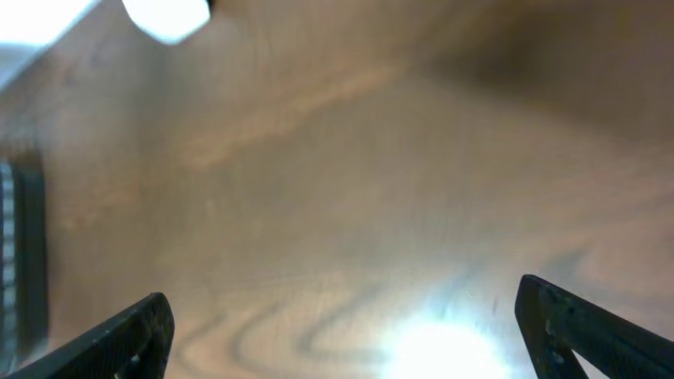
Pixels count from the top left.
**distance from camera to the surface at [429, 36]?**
~298 mm

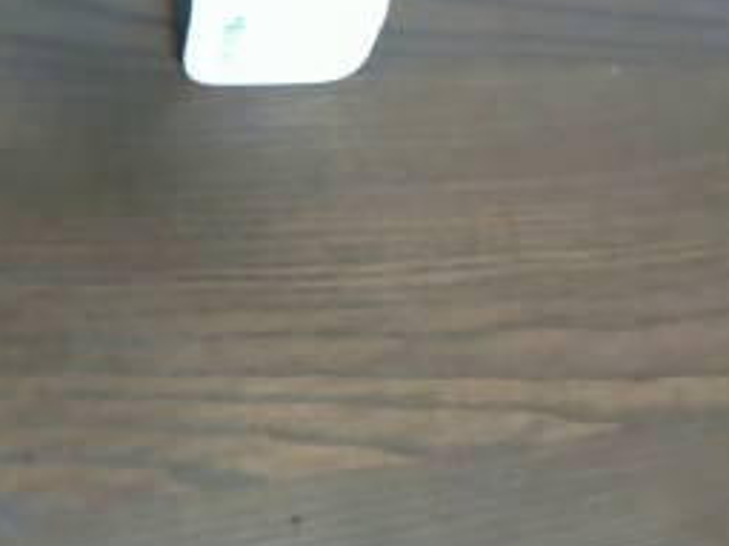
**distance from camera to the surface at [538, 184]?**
~474 mm

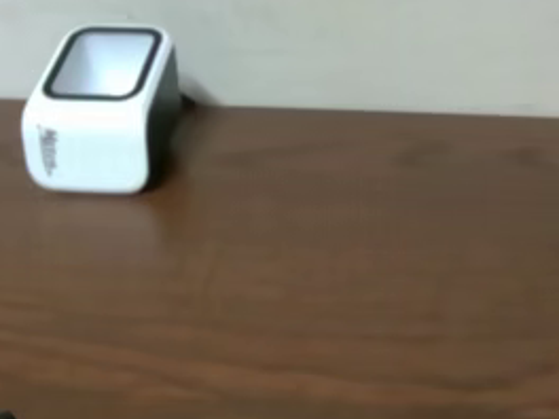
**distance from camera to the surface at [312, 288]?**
~396 mm

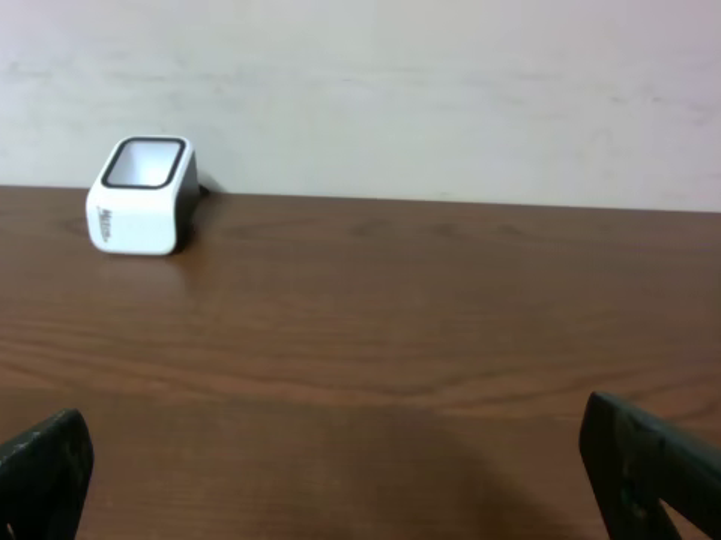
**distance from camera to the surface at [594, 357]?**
~377 mm

